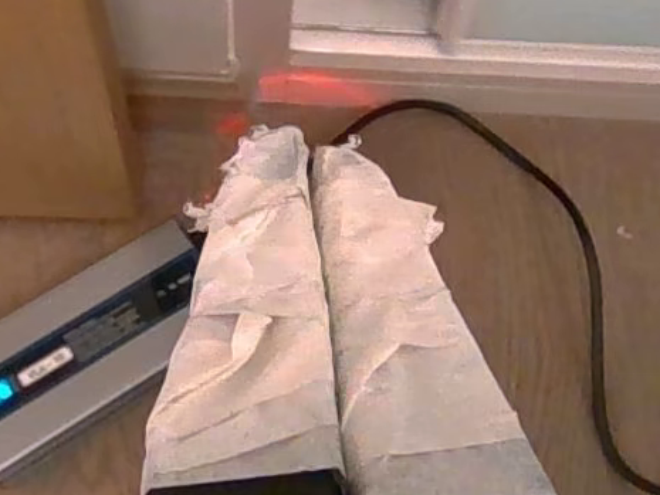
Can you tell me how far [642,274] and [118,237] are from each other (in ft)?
1.454

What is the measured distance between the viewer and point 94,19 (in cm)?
53.1

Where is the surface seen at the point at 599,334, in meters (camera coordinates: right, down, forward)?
(0.214, 0.069, 0.788)

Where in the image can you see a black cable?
[596, 297]

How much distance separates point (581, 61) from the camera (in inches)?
31.89

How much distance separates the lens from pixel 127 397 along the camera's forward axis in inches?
27.33

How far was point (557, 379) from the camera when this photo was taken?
2.529 ft

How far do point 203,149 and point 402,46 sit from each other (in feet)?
0.643

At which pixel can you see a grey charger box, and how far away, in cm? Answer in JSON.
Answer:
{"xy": [68, 345], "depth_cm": 68.4}

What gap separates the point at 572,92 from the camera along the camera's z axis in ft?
2.745

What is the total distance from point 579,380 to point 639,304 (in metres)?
0.088

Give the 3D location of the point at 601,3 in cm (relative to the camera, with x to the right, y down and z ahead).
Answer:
(21.0, -19.4, 75.2)

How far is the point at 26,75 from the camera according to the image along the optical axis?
0.564m

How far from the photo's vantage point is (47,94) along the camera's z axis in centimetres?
58.6

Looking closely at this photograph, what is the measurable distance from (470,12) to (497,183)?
156 mm

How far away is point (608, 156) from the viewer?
0.854m
